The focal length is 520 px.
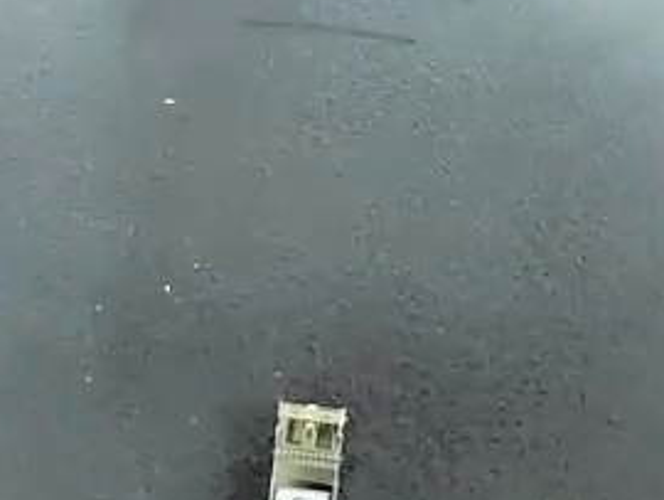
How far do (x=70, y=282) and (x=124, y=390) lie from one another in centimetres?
3.5

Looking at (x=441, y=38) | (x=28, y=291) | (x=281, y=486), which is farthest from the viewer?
(x=441, y=38)

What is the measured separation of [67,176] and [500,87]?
12.6cm

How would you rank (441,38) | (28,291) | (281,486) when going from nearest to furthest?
(281,486), (28,291), (441,38)

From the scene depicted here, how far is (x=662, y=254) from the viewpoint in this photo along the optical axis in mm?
121

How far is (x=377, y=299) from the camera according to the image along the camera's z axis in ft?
0.393

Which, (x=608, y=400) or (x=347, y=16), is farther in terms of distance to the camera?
(x=347, y=16)

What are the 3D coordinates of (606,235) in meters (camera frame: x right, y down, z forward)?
(0.071, -0.007, 0.123)

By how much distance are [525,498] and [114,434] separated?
99mm

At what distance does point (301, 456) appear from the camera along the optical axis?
99 millimetres

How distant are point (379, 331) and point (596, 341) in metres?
0.054

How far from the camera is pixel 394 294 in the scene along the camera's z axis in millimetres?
120

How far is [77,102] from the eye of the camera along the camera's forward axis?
148 mm

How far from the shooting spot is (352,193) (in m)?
0.130

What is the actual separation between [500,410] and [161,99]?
125 mm

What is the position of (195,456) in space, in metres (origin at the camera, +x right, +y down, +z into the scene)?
(-0.032, 0.046, 0.109)

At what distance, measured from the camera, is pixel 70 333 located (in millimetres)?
122

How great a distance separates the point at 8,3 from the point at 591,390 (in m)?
0.256

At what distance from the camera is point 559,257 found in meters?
0.121

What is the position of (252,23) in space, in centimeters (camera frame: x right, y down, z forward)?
(-2.5, -7.3, 15.3)

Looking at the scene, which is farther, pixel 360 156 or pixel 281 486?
pixel 360 156

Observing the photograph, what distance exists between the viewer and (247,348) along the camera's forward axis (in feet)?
0.385

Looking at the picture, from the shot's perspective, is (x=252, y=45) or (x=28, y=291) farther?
(x=252, y=45)
